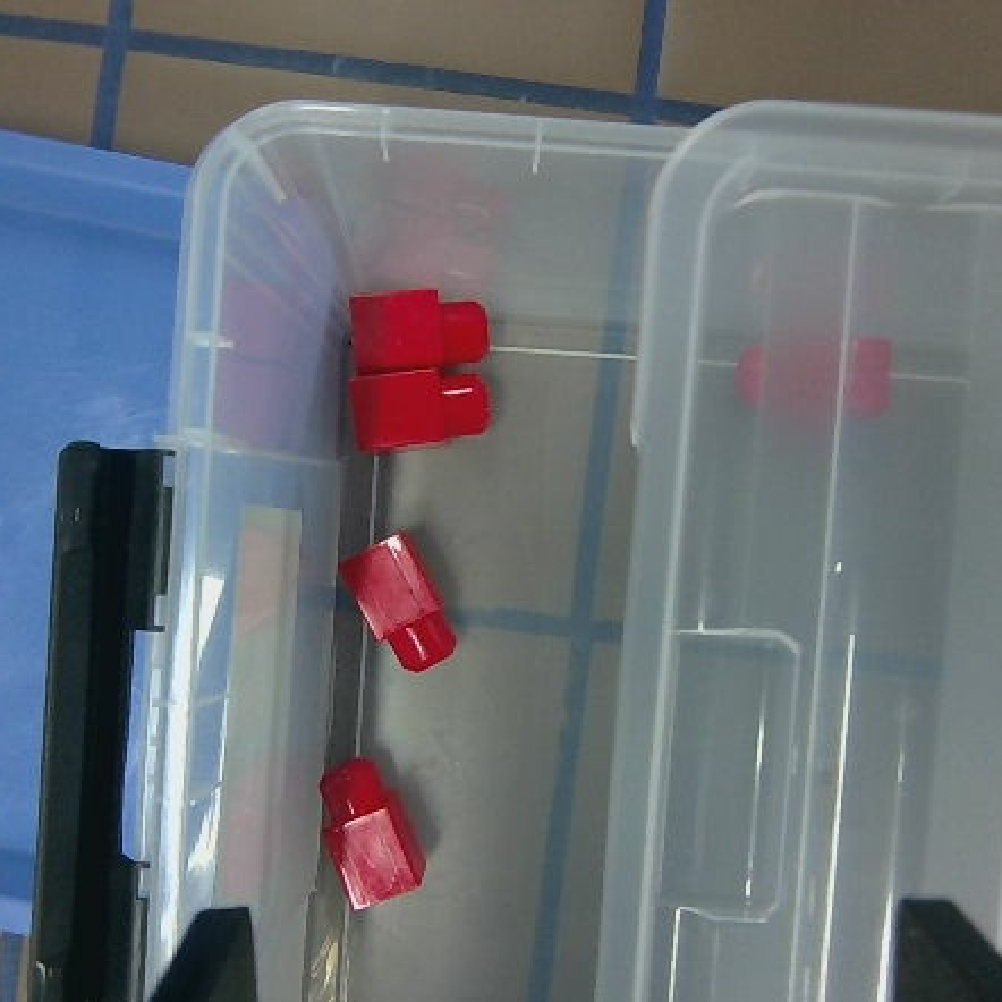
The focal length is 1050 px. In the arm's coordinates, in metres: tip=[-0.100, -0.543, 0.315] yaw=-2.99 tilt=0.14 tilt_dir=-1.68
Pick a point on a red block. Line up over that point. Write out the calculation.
Red block: pixel (372, 844)
Where the gripper would land: (496, 694)
Offset right in the image ≈ -0.053 m
Offset up in the image ≈ -0.058 m
Image right, in the arm's axes = (cos(yaw), sin(yaw)) = (cos(-2.99), sin(-2.99)) = (-0.989, -0.151)
Image up, in the arm's axes = (-sin(yaw), cos(yaw)) = (0.151, -0.989)
Move = offset right × image right + offset up × image up = -0.053 × (-0.989, -0.151) + (-0.058) × (0.151, -0.989) = (0.044, 0.065) m
Goal = tip + move = (-0.100, -0.543) + (0.044, 0.065) = (-0.056, -0.478) m
Length of the move = √(0.044² + 0.065²) = 0.078 m
Lined up to begin with (within 0.02 m)? 0.078 ≥ 0.02, so no
